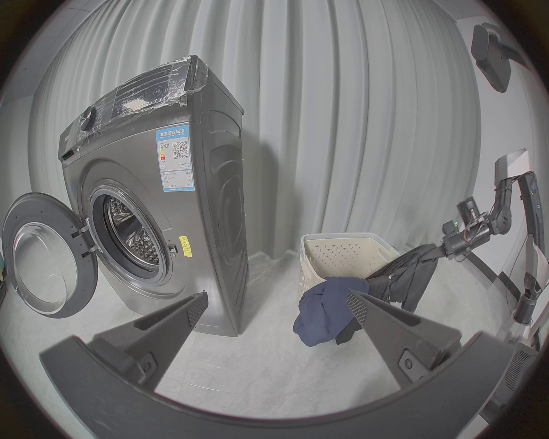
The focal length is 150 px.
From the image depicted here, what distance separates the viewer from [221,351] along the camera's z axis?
1.472 feet

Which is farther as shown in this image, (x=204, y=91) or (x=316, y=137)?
(x=316, y=137)

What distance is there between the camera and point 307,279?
0.48 m

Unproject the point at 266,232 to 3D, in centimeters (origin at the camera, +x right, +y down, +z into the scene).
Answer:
(-4.7, 8.5, 93.6)

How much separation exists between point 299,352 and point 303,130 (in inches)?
41.25

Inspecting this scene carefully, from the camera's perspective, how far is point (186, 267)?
1.057 ft

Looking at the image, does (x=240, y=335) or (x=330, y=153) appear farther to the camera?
(x=330, y=153)

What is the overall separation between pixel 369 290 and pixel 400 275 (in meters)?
0.13

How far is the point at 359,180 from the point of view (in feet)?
2.77

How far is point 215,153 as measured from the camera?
0.30 m

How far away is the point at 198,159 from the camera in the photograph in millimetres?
229

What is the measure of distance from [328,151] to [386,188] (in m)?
0.54

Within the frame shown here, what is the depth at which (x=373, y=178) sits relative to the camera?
0.79 m

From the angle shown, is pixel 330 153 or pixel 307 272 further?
pixel 330 153

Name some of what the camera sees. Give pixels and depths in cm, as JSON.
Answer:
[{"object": "washing machine", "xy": [171, 189], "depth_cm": 23.8}, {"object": "basket", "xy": [343, 251], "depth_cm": 65.3}]

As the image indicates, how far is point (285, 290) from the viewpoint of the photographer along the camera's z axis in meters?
0.76

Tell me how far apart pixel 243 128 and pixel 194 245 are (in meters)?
0.61

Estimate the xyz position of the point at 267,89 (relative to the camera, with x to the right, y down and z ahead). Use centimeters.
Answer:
(-3.3, -65.6, 59.6)
